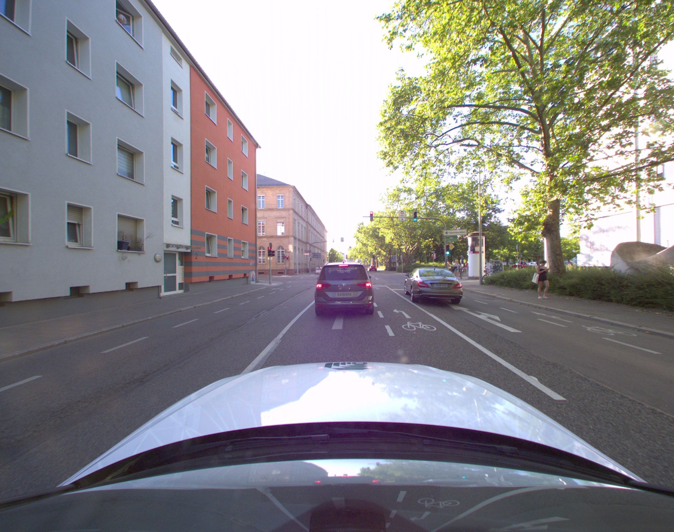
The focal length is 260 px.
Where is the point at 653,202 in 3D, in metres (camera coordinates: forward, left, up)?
(11.65, -14.55, 2.88)

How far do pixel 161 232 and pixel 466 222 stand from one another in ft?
136

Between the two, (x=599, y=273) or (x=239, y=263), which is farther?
(x=239, y=263)

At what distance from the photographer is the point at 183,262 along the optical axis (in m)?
14.0

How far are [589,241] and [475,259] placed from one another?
11.2 m

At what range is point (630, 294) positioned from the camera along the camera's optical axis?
806 centimetres

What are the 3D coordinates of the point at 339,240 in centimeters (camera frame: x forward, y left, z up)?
(4342, -49, 417)

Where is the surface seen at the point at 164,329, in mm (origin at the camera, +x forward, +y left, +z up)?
(6805, 4422, -1593)

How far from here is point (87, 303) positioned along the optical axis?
344 inches

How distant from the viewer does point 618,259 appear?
29.7 ft

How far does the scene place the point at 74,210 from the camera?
8458 millimetres

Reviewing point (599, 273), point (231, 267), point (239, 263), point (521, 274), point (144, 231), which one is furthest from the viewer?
point (239, 263)

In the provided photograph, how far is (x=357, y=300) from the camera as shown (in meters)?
7.30

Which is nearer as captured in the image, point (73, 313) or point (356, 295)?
point (356, 295)

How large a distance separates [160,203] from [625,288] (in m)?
17.9

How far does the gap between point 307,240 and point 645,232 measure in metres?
44.5

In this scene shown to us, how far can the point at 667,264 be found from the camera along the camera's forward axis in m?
7.82

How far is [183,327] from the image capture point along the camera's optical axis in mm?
6930

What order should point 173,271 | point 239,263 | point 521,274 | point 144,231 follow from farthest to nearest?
point 239,263, point 521,274, point 173,271, point 144,231

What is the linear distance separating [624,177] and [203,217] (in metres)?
21.2

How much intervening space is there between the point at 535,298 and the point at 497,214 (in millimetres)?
37679

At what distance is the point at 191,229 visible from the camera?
46.1 ft

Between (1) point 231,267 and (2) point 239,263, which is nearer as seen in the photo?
(1) point 231,267
